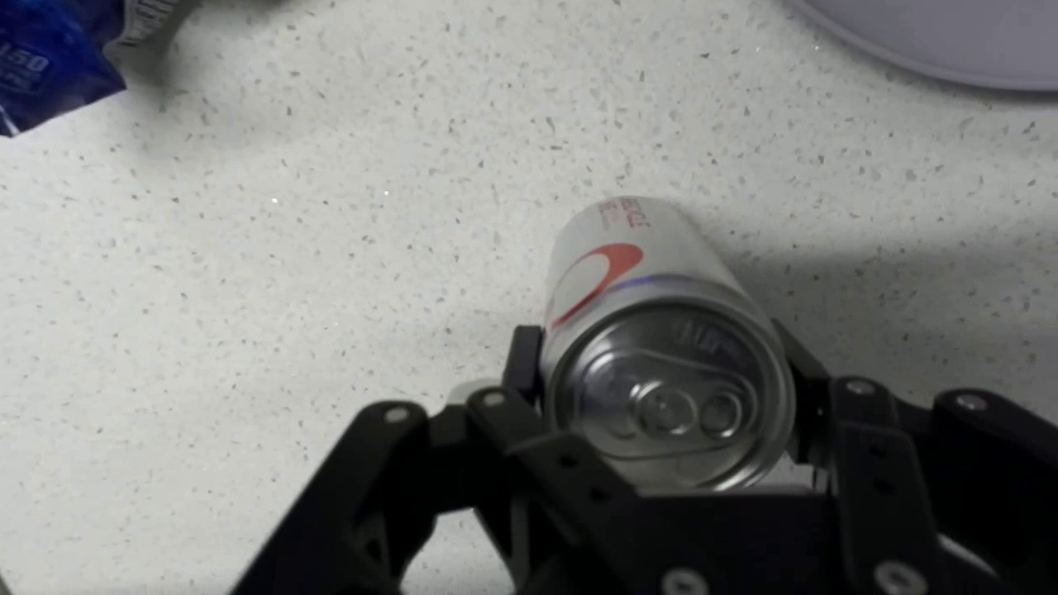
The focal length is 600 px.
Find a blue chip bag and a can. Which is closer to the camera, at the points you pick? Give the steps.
Blue chip bag: at (60, 75), depth ≈ 19.0 cm
Can: at (663, 362), depth ≈ 13.7 cm
Compare the depths: 13.7 < 19.0
Answer: can
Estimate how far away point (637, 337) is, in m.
0.137
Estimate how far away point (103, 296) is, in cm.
26.4
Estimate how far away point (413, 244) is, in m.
0.240
